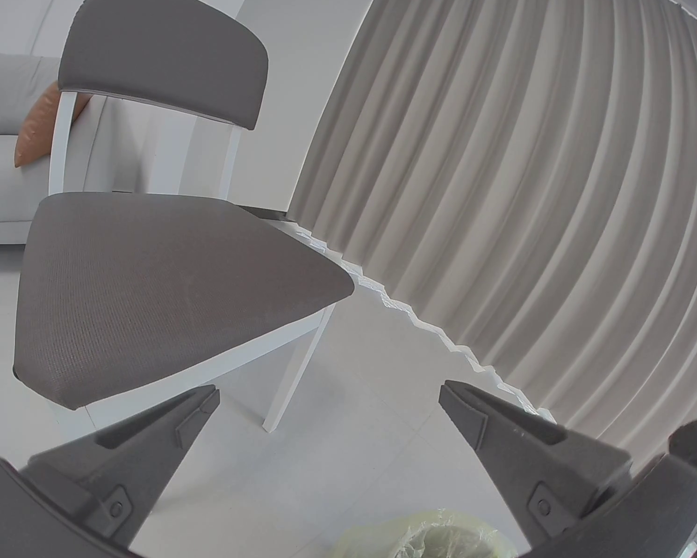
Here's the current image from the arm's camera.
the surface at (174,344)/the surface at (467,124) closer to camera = The surface at (174,344)
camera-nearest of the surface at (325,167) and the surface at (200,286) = The surface at (200,286)
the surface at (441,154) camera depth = 1319 mm
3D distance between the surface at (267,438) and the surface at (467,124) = 1673 mm
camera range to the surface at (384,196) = 1559 mm
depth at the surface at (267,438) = 504 mm
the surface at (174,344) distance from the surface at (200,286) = 76 mm
